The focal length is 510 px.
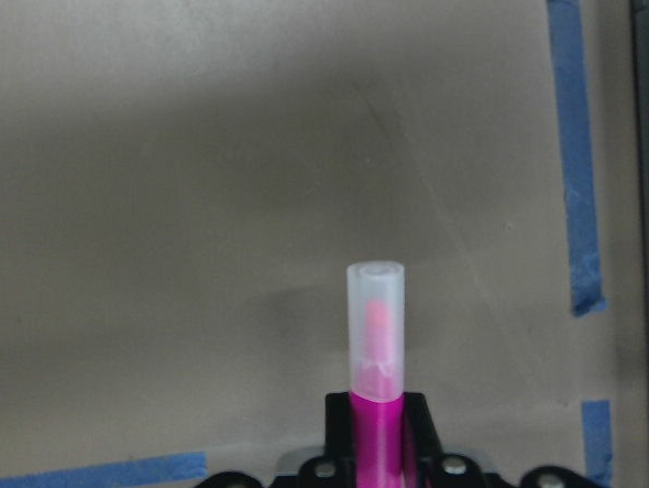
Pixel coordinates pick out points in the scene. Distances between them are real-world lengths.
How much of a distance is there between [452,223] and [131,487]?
0.148 m

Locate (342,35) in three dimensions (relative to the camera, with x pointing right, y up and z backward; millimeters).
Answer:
(6, 65, -159)

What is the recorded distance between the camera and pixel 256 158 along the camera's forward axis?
165 mm

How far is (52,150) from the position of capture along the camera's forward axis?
0.166 m

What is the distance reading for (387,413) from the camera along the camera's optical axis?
0.145 metres

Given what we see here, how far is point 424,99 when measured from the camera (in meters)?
0.161

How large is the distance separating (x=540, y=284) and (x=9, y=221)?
0.584ft

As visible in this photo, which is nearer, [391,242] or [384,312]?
[384,312]

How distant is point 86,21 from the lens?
160 millimetres

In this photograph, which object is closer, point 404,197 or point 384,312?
point 384,312

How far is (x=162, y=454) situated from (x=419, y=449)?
4.08 inches

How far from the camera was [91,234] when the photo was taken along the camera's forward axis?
0.171 meters

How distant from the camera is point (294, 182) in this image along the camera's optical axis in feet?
0.546

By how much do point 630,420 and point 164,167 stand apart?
0.599 feet

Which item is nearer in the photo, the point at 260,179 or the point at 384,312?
the point at 384,312

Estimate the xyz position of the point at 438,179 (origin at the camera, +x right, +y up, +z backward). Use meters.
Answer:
(0.037, 0.021, -0.165)

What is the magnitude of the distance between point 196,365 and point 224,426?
0.081 ft

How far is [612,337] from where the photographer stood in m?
0.173

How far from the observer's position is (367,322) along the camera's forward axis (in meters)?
0.144

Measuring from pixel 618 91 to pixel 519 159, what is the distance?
1.46 inches

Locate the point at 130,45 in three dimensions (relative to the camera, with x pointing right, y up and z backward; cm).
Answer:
(-6.1, 6.2, -16.1)
